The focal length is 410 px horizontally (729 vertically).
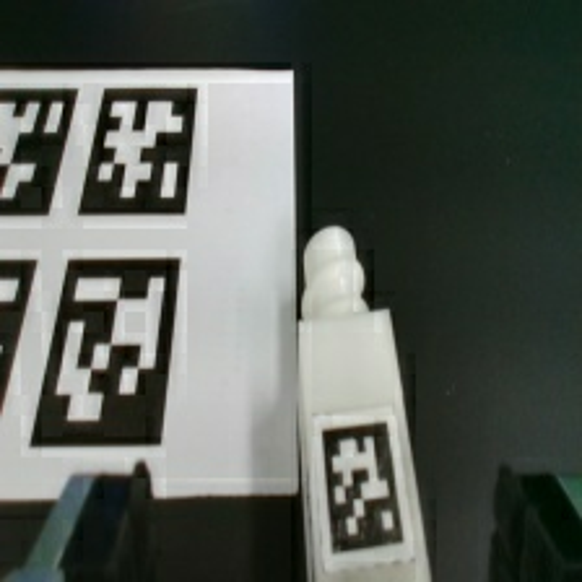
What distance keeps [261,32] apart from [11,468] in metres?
0.164

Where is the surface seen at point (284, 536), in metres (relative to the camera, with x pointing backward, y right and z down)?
(-0.139, -0.004, 0.048)

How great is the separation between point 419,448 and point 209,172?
11.5 centimetres

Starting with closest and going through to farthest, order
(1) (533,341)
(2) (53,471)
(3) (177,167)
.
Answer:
(2) (53,471) → (1) (533,341) → (3) (177,167)

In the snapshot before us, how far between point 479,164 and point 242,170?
0.113 m

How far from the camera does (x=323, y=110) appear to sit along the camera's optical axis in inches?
8.22

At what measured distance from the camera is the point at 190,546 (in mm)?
138

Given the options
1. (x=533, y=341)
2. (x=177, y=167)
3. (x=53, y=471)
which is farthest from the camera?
(x=177, y=167)

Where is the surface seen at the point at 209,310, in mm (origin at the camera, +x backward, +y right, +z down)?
(-168, -35, 6)

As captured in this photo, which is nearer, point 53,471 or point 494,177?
point 53,471

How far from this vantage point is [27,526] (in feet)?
0.456

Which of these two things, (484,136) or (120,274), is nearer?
(120,274)

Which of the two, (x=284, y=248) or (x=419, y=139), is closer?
(x=284, y=248)

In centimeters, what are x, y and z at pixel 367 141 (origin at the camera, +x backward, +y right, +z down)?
(-20.2, 3.6, -4.0)

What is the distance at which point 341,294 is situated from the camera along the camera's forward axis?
14.2 centimetres

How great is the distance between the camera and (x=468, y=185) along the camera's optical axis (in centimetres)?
19.3

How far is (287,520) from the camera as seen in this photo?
141mm

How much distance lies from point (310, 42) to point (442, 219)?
92 millimetres

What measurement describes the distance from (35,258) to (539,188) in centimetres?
22.6

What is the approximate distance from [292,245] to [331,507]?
81 mm

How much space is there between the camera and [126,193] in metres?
0.188

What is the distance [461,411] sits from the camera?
0.508 ft

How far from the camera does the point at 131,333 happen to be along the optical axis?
0.538 feet
